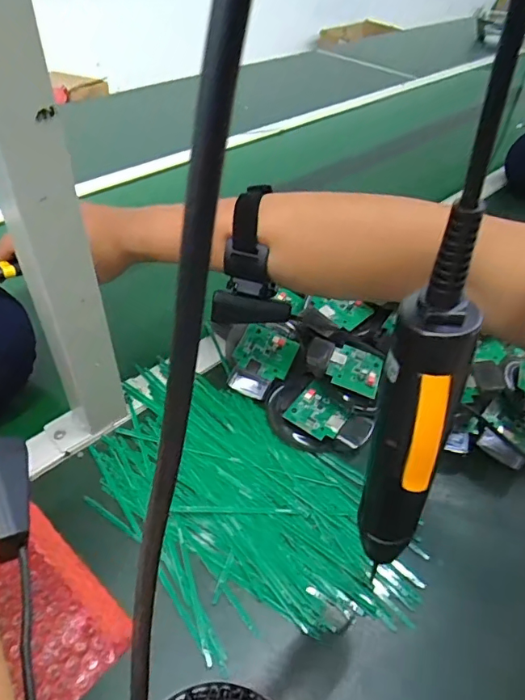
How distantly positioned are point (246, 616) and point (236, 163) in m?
0.99

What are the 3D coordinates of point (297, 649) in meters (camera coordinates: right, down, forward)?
(0.025, 0.213, 0.348)

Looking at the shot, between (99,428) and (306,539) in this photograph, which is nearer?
(306,539)

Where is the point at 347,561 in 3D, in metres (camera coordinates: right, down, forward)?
(0.069, 0.170, 0.394)

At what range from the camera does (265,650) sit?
34.6 cm

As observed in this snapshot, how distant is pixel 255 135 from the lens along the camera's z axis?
104.3cm

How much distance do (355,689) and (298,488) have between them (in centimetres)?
15.0

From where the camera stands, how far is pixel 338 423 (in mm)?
472

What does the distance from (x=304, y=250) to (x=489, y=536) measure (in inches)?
11.61

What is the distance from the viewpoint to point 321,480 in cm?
44.2

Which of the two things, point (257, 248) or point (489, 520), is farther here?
point (489, 520)

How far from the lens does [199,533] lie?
402 millimetres

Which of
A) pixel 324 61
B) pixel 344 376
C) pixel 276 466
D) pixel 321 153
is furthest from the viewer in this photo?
pixel 324 61

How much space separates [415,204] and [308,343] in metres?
0.20

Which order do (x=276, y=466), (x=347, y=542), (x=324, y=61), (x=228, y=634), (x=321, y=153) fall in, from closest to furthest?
(x=228, y=634), (x=347, y=542), (x=276, y=466), (x=321, y=153), (x=324, y=61)

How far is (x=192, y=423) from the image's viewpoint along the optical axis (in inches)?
19.10

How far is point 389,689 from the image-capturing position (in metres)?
0.34

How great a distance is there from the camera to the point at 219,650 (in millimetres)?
344

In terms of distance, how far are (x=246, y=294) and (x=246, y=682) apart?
0.950 ft

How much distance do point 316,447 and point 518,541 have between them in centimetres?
19.2

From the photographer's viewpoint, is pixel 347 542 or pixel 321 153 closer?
pixel 347 542

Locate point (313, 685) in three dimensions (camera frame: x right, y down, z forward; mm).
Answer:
(35, 230, 336)

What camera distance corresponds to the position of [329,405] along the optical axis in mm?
487
